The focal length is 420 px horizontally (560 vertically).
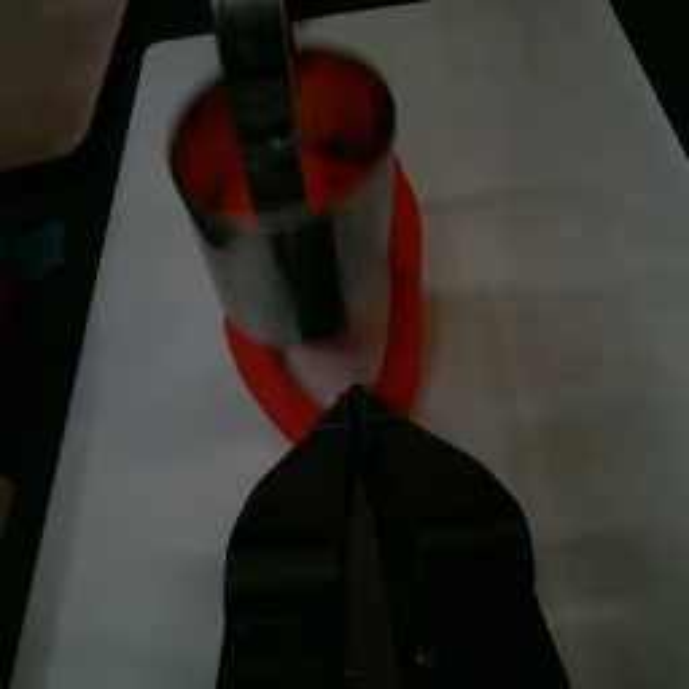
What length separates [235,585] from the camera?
0.229ft

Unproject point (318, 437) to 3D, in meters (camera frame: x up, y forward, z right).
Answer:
(-0.018, 0.110, -0.007)

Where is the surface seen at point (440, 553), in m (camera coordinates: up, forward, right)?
(-0.026, 0.071, 0.016)

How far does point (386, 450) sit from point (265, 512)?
3.3 cm

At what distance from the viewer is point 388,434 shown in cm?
10.9

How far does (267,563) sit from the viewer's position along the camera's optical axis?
0.232ft

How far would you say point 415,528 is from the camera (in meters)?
0.07

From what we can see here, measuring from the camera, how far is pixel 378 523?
0.12 meters

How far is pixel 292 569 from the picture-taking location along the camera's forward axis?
7.0cm

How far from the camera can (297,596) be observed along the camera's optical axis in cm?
7.0

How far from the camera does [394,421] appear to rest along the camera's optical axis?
0.12 metres

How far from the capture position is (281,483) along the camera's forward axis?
0.293 feet

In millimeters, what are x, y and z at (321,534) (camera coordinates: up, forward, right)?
(-25, 74, -4)
